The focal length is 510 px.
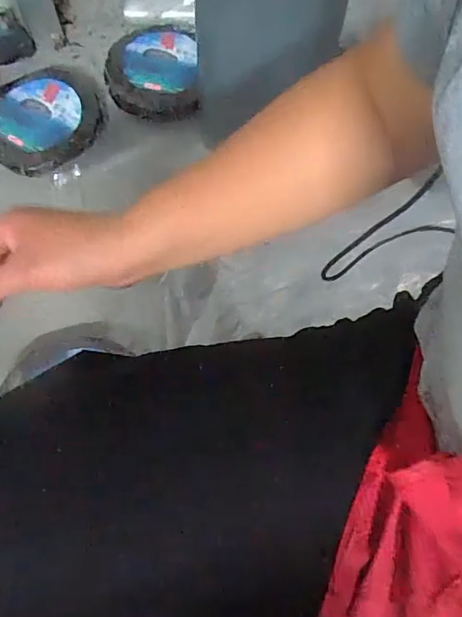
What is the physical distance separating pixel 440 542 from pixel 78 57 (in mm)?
1066

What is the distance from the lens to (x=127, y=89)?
0.914 m

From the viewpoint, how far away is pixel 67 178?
88.4 cm

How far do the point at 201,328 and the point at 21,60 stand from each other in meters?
0.669

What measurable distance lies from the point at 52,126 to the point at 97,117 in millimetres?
80

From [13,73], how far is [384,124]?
0.880 meters

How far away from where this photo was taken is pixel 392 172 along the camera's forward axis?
0.386 meters

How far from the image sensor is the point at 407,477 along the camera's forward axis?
30.7 centimetres

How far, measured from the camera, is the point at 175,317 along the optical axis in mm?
779

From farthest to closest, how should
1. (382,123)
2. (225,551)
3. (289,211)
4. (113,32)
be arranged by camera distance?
(113,32) → (289,211) → (382,123) → (225,551)

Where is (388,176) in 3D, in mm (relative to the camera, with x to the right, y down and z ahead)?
(121, -102, 388)

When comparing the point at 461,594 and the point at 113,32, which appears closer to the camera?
the point at 461,594

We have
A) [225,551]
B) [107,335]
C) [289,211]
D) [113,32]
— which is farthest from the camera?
[113,32]

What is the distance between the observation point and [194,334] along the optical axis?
78.5 centimetres

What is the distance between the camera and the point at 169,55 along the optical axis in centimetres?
93.7

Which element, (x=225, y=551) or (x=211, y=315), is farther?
(x=211, y=315)

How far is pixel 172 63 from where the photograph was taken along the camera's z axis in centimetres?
93.5

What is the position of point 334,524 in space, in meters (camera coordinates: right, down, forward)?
(0.065, 0.135, 0.327)

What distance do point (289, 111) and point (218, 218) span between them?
0.298ft

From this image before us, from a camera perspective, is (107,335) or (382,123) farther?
(107,335)

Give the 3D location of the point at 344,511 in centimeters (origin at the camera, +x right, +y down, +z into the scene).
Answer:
(7.1, 12.7, 32.8)

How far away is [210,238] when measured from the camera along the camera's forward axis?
38.6 cm

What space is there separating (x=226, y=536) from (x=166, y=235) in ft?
0.684
